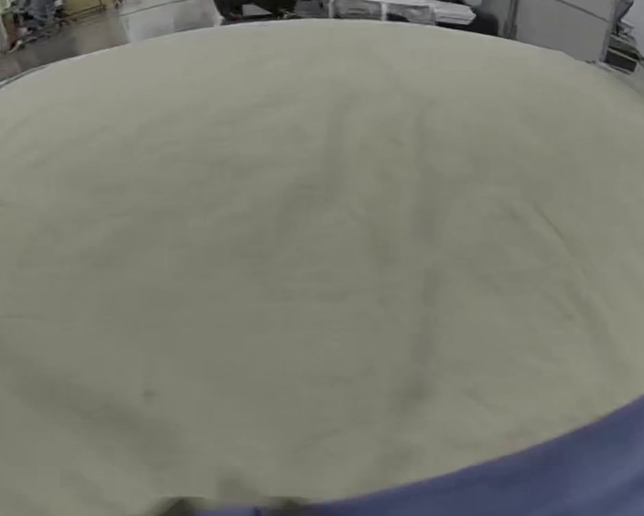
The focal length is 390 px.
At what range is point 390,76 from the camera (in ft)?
1.226

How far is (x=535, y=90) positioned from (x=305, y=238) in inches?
16.46

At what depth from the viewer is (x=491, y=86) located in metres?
0.393

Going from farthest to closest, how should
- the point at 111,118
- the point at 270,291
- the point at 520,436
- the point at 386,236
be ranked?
the point at 111,118 > the point at 386,236 > the point at 270,291 > the point at 520,436

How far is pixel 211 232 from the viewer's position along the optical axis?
18.0cm

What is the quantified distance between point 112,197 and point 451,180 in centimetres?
19.8

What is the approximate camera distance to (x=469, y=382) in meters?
0.130

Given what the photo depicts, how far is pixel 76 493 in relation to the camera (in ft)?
0.287

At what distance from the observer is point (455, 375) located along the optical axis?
0.132 meters

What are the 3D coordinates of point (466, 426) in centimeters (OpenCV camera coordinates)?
(5.0, 5.3, 11.7)

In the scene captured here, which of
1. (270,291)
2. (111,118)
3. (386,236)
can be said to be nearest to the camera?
(270,291)

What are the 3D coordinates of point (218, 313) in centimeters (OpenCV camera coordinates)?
(-3.9, 2.1, 14.4)

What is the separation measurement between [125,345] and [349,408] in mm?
86

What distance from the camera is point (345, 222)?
189 mm

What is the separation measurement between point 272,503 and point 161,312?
0.280 feet

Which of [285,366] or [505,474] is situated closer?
[505,474]

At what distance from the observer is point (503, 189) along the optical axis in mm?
226

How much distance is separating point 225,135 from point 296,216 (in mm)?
107

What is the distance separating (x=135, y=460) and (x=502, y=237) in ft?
0.630

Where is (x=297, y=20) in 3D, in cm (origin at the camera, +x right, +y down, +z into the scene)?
(-2.2, -43.4, 63.9)

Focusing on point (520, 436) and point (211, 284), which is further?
point (211, 284)

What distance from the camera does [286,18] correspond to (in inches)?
114.67
